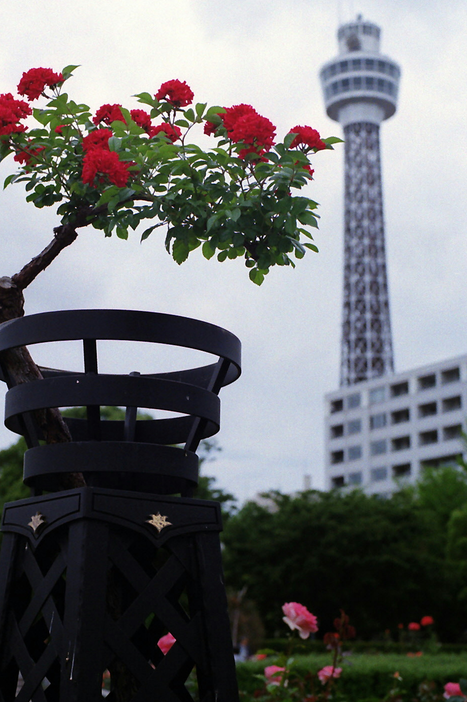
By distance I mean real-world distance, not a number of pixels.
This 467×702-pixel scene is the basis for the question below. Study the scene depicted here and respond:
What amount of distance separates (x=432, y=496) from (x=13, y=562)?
124 feet

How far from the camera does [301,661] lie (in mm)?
9614

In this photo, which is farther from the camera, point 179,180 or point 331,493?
point 331,493

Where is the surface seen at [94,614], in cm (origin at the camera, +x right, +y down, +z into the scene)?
(-34, 64, 206)

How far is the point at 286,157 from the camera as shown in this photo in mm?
2525

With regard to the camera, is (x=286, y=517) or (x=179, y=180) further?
(x=286, y=517)

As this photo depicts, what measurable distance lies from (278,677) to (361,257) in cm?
7320

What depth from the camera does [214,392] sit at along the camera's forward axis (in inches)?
102

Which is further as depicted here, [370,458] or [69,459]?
[370,458]

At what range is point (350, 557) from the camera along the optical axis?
84.2ft

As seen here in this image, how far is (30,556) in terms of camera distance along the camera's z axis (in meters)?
2.29

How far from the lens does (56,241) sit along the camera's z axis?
277cm

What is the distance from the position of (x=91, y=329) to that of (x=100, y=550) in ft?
1.93

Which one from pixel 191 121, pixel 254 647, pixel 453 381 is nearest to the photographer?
pixel 191 121

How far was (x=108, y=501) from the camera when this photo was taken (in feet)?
7.02

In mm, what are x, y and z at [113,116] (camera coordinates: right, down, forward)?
(-407, -795, 2818)

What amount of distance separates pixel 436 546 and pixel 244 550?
6.41m

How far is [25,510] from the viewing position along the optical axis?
2.31m

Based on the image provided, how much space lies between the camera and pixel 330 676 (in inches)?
184

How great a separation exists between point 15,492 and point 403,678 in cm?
1601

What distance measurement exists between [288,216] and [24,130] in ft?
3.05

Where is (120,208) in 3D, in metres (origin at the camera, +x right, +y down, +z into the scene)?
(-0.37, -0.46, 2.71)

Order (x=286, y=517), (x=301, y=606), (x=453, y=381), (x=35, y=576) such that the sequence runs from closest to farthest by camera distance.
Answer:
(x=35, y=576), (x=301, y=606), (x=286, y=517), (x=453, y=381)
